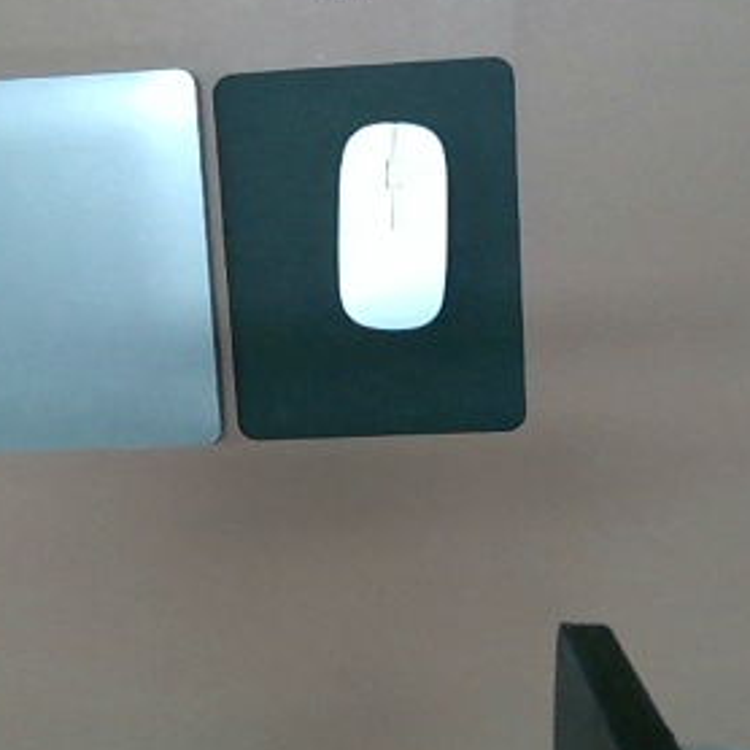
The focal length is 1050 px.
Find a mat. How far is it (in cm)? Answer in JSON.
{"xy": [279, 295], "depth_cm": 58.4}
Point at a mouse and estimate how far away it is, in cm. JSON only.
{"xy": [389, 222], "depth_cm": 57.3}
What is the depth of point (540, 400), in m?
0.584
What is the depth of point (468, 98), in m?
0.560
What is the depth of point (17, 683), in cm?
63.5
